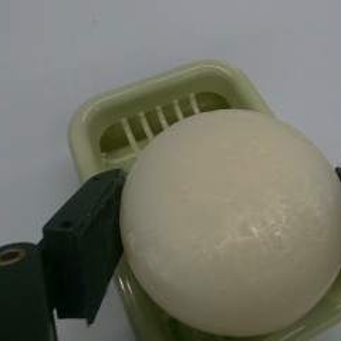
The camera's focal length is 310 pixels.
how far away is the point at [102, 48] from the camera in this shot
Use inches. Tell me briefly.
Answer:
The estimated depth of the point at [102, 48] from the camera is 7.8 in.
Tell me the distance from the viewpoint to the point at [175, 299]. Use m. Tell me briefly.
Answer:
The point at [175, 299] is at a depth of 0.071 m.
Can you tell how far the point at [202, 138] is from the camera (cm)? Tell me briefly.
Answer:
The depth of the point at [202, 138] is 8.6 cm.
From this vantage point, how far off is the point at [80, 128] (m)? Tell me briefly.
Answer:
From where the picture was taken, the point at [80, 128] is about 0.136 m away.
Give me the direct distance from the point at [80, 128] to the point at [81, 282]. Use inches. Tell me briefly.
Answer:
The distance from the point at [80, 128] to the point at [81, 282] is 3.2 in.
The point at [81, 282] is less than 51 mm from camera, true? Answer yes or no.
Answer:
No.
